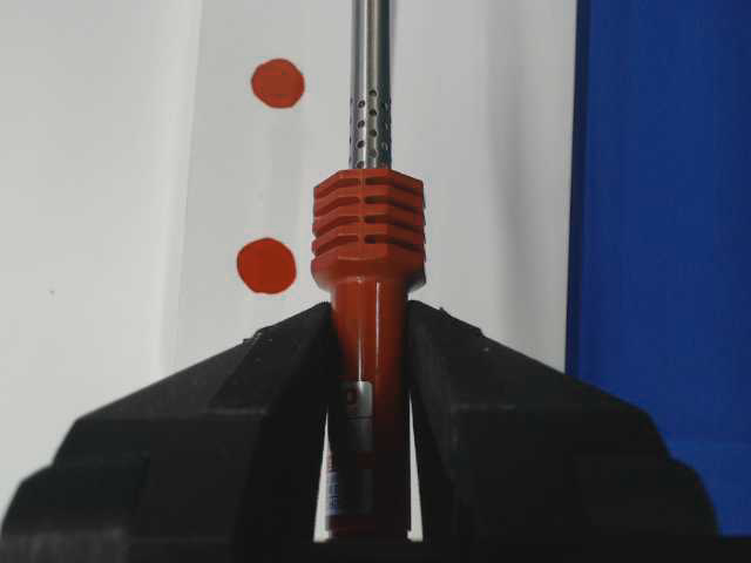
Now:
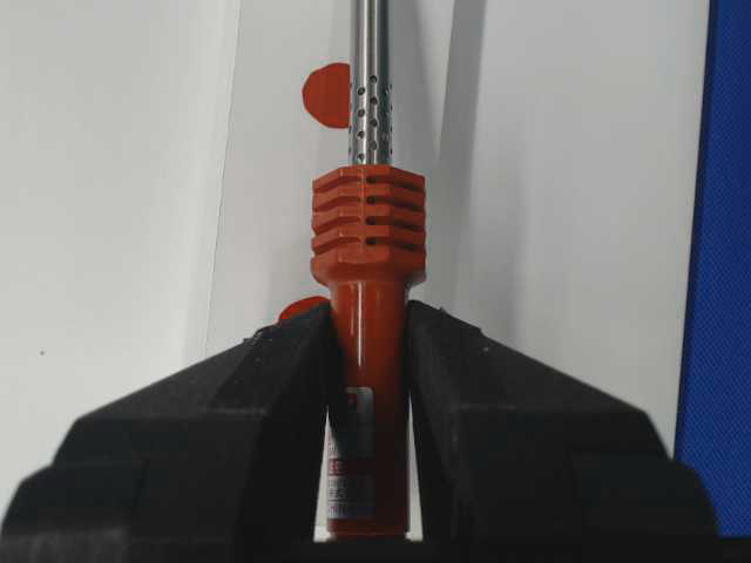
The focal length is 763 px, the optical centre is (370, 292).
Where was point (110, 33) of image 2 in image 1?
[102, 45]
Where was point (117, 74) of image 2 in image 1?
[108, 77]
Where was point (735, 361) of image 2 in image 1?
[618, 297]
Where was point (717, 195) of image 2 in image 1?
[596, 162]
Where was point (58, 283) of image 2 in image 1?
[63, 242]
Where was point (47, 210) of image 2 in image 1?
[54, 185]
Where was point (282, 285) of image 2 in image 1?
[241, 234]
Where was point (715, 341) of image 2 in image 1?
[601, 281]
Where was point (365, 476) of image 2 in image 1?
moved
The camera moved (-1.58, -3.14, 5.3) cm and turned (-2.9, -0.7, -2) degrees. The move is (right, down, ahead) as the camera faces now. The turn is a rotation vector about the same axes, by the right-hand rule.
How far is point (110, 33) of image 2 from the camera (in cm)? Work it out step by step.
Match in image 1: (102, 45)
Lens distortion: small
Corrected for the turn = (102, 45) rotated by (2.9, 0.7, 2) degrees = (117, -7)
Shift in y = -7 - 33 = -40 px
Pixels from centre = -7 - 292 = -299 px
Depth = (focal length * move down - pixels from centre * move ahead) / shift = (763 * (-3.14) - (-299) * 5.3) / (-40) = (-2395.82 - (-1584.7)) / (-40) = -811.12 / (-40) = 20.3 cm
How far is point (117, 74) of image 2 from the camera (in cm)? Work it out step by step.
Match in image 1: (108, 77)
Lens distortion: small
Corrected for the turn = (108, 77) rotated by (2.9, 0.7, 2) degrees = (123, 27)
Shift in y = 27 - 74 = -47 px
Pixels from centre = 27 - 292 = -265 px
Depth = (focal length * move down - pixels from centre * move ahead) / shift = (763 * (-3.14) - (-265) * 5.3) / (-47) = (-2395.82 - (-1404.5)) / (-47) = -991.32 / (-47) = 21.1 cm
